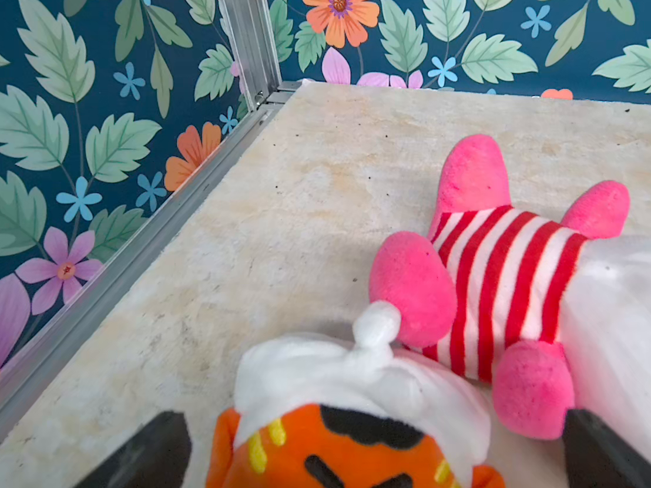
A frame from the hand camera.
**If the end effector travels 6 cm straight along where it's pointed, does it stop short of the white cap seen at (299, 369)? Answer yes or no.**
no

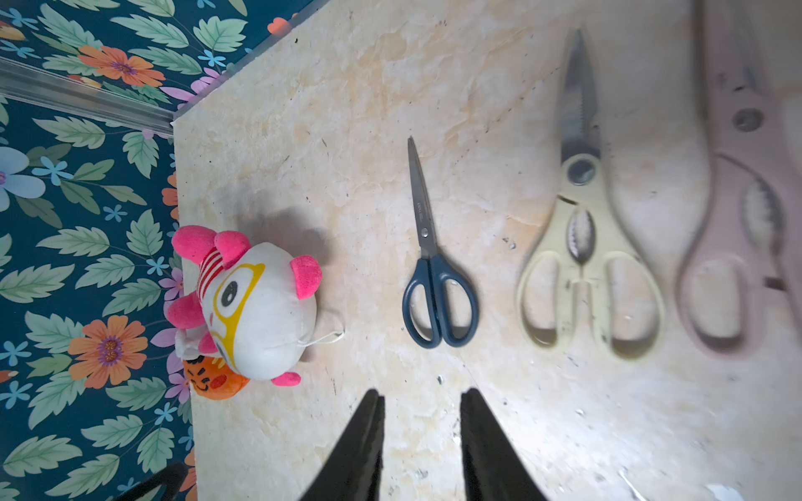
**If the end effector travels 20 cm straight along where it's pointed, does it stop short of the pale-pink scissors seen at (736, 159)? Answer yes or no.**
no

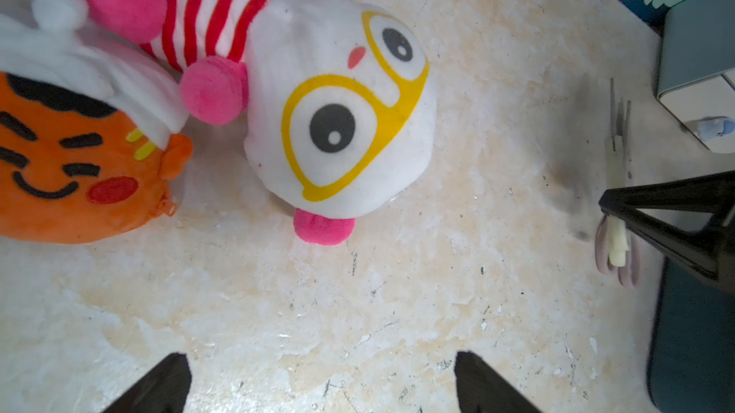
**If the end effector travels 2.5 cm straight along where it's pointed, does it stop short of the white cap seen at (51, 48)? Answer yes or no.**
yes

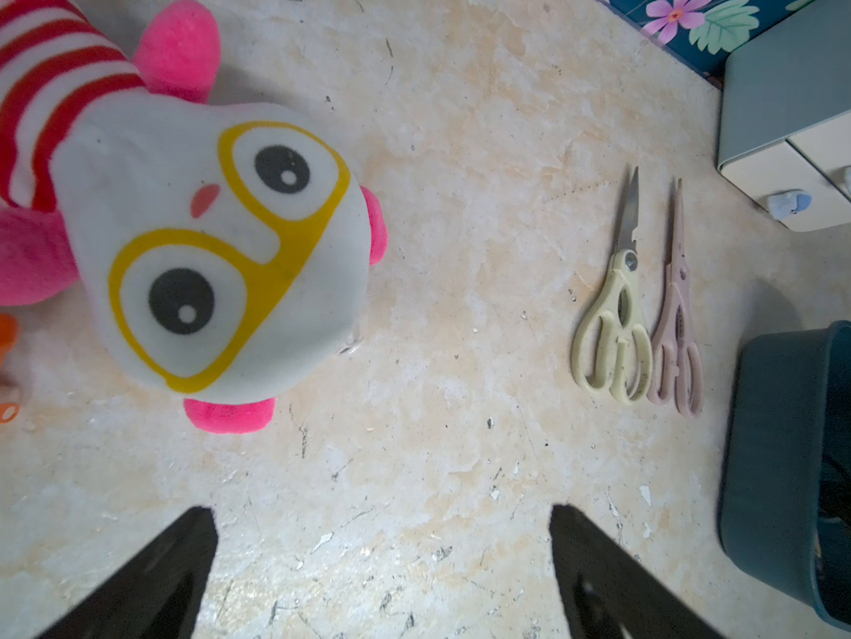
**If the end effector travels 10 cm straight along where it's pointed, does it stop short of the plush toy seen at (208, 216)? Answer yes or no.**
no

